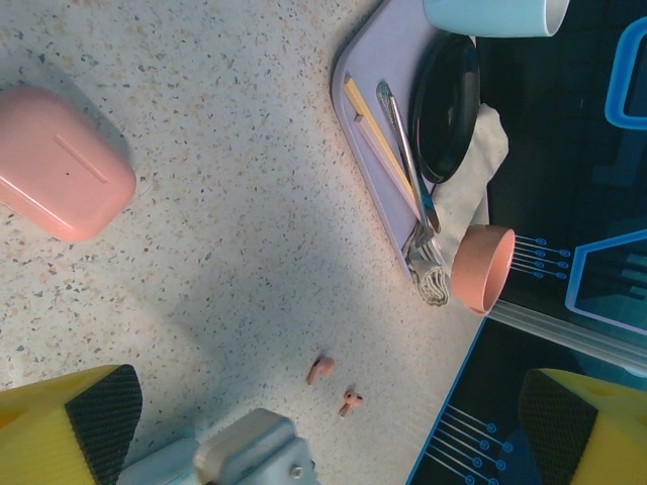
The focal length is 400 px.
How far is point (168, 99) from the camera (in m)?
0.198
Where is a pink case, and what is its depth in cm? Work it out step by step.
Location: (66, 181)
Opposite edges: (8, 205), (89, 124)
Size in pixels = √((89 − 8)² + (205 − 124)²) = 115 px
True size ≈ 4.3 cm
Depth = focal length × true size / size in pixels = 400 × 4.3 / 115 = 15.0 cm
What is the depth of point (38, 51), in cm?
15.3
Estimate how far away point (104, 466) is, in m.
0.082
